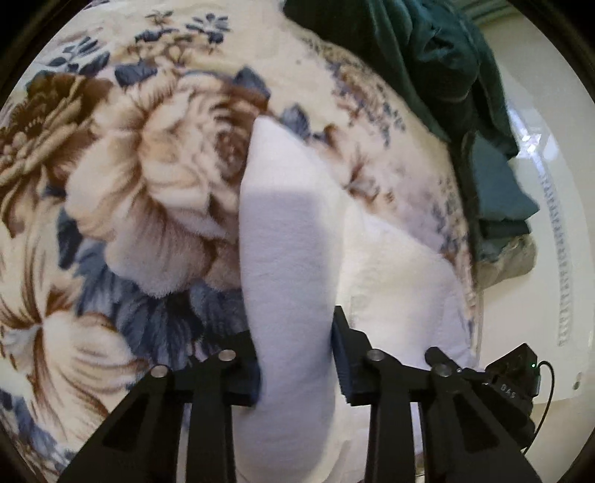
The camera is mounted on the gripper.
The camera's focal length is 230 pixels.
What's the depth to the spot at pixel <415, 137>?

Approximately 14.1 inches.

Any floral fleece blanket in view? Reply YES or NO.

YES

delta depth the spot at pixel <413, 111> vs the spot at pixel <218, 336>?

9.9 inches more distance.

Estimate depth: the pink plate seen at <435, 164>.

There isn't a pink plate in this view.

